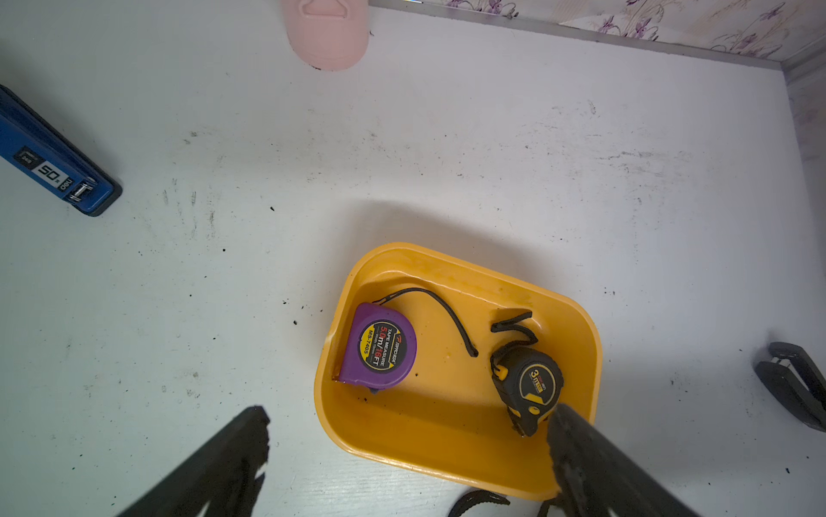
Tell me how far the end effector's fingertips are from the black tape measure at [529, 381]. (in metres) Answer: ~0.234 metres
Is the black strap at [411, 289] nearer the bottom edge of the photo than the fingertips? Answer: no
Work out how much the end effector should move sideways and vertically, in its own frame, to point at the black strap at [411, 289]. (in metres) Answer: 0.004 metres right, 0.079 metres down
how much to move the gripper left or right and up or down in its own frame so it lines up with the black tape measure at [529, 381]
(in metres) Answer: 0.120 metres right, 0.145 metres down
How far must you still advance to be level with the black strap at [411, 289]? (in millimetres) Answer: ~194 millimetres
